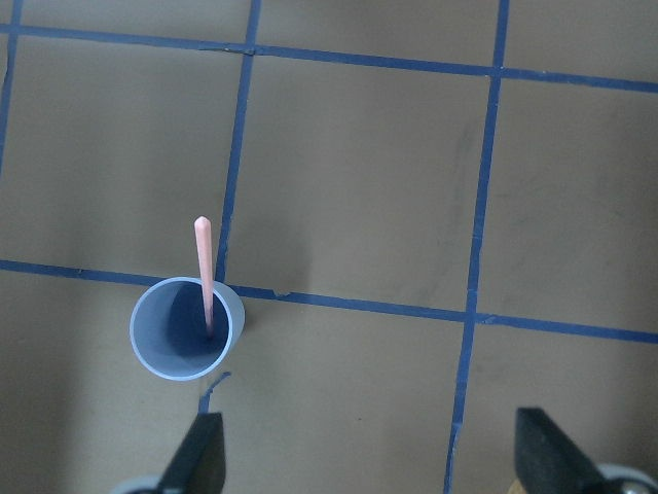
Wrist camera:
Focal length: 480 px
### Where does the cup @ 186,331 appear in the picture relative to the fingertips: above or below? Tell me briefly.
The cup @ 186,331 appears above the fingertips in the picture.

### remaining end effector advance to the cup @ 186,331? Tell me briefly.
28.1 cm in the pointing direction.

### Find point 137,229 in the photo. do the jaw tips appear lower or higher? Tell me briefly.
The jaw tips are lower in the photo.

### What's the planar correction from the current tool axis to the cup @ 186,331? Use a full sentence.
It's 14.8 cm left and 5.3 cm down in the gripper's frame.

